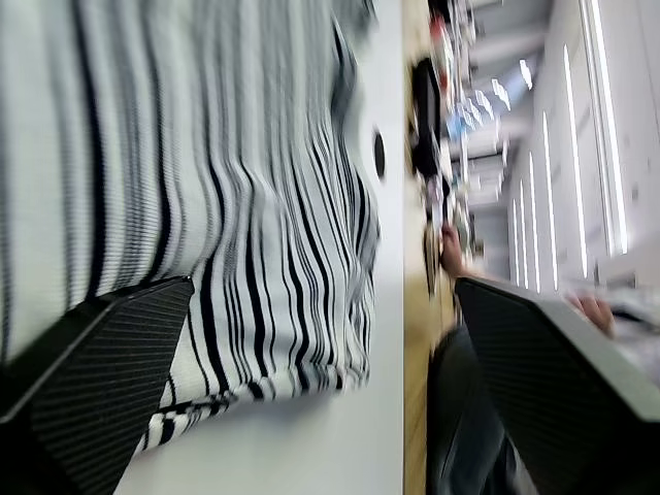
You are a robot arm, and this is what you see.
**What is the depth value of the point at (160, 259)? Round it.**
roughly 8 cm

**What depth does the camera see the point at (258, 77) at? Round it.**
roughly 13 cm

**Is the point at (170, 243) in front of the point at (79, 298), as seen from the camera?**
nope

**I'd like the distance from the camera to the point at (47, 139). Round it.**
roughly 7 cm

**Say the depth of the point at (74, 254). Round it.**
roughly 6 cm

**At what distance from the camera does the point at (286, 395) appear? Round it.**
roughly 15 cm

